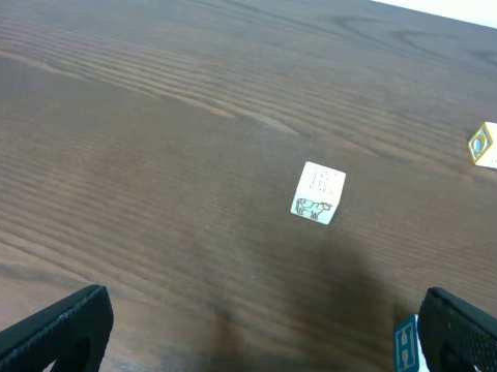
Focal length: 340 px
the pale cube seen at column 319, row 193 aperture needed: 3.0 cm
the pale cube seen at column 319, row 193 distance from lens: 23.2 cm
